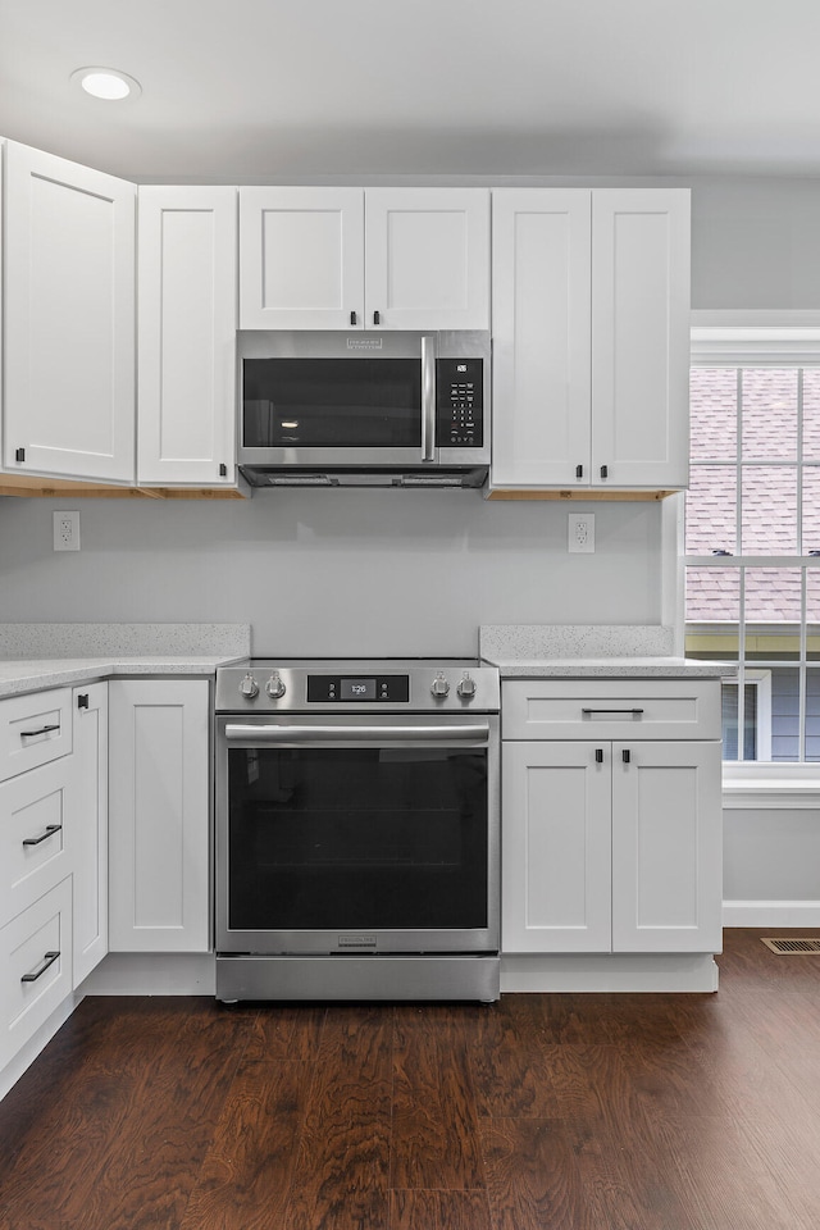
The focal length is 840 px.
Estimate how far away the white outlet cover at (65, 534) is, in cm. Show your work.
Endpoints: (66, 511), (66, 552)
True span ≈ 14.1 cm
Span in pixels = 552 - 511 = 41 px
Depth = focal length · true span / span in pixels = 840 · 14.1 / 41 = 288.9 cm
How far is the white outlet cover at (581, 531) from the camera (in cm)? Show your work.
Endpoints: (581, 513), (581, 554)
True span ≈ 14.1 cm
Span in pixels = 554 - 513 = 41 px
Depth = focal length · true span / span in pixels = 840 · 14.1 / 41 = 288.9 cm
